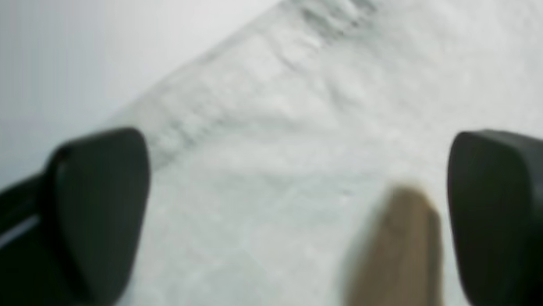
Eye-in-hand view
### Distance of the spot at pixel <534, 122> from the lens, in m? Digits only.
0.146

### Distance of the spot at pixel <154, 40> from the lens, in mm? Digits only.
132

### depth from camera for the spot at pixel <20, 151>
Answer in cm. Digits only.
11.8

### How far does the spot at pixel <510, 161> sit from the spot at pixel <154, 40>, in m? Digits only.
0.104

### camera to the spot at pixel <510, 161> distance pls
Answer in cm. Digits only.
6.9

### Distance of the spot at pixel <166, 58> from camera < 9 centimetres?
No.

